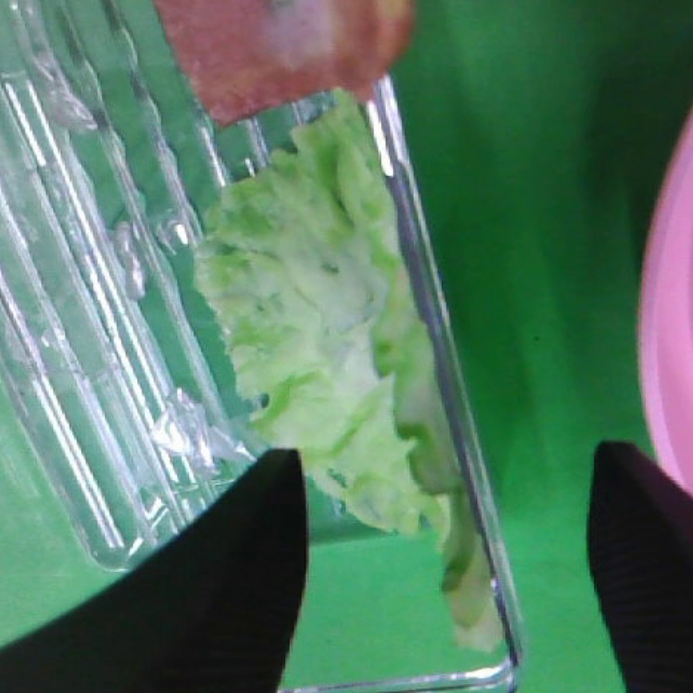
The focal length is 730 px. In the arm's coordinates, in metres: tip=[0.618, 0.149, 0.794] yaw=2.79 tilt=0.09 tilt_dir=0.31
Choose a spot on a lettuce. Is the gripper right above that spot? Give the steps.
Lettuce: at (303, 280)
Going straight down, the gripper lands at: (457, 336)
Error right in the image ~ -0.037 m
Error up in the image ~ 0.013 m
Image right, in the arm's axes = (cos(yaw), sin(yaw)) = (cos(2.79), sin(2.79)) = (-0.939, 0.344)
Image up, in the arm's axes = (-sin(yaw), cos(yaw)) = (-0.344, -0.939)
Move = error right * image right + error up * image up = -0.037 * (-0.939, 0.344) + 0.013 * (-0.344, -0.939) = (0.030, -0.025) m
Target = tip + move = (0.618, 0.149) + (0.030, -0.025) = (0.648, 0.124) m
Length of the move = sqrt(0.030**2 + (-0.025)**2) = 0.039 m
Lined up (within 0.02 m)? 0.039 >= 0.02, so no
